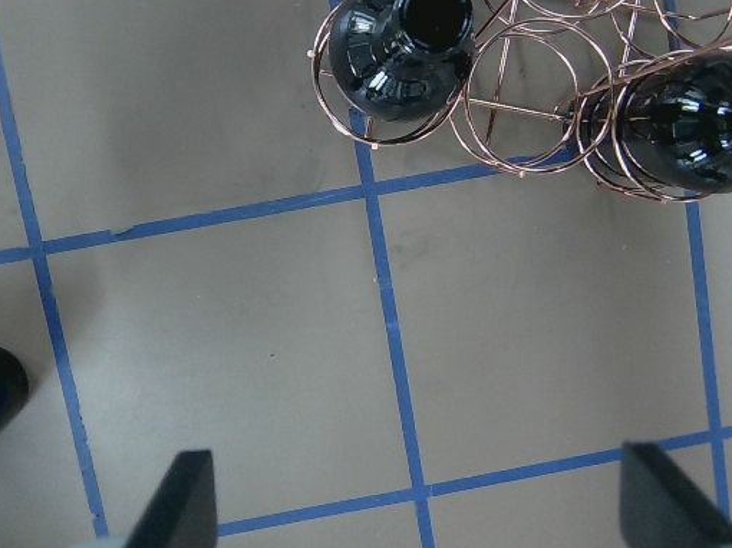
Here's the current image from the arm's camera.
Query: Are my fingertips within 0.088m of the bottle at 399,43? Write 1 for yes and 0 for no.
Result: 0
